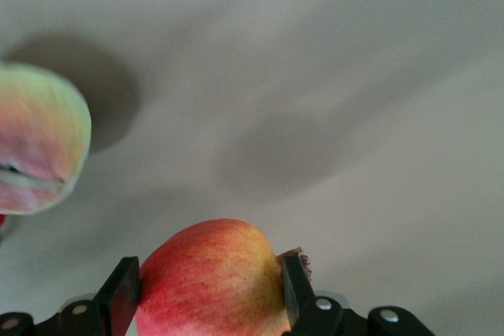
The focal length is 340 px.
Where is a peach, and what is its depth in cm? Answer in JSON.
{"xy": [12, 149], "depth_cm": 15.2}
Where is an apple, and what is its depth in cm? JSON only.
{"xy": [209, 283], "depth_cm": 14.7}
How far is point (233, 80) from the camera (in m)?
0.212
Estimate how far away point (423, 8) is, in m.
0.198
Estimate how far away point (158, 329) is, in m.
0.144
